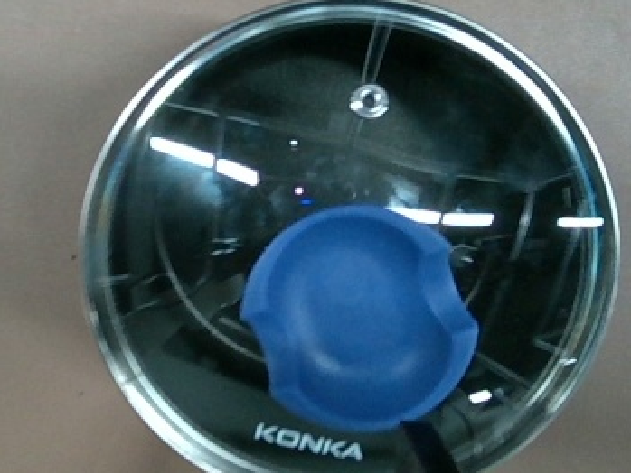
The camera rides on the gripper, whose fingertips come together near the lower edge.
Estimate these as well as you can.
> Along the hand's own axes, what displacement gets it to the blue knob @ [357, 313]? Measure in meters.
Right 0.042m; up 0.029m; forward 0.023m.
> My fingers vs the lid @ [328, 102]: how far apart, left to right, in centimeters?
Right 3.9cm.
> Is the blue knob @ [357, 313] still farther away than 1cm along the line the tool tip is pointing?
Yep.
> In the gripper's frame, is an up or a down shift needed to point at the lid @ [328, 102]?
Up.
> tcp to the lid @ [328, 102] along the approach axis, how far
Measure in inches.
2.6in.
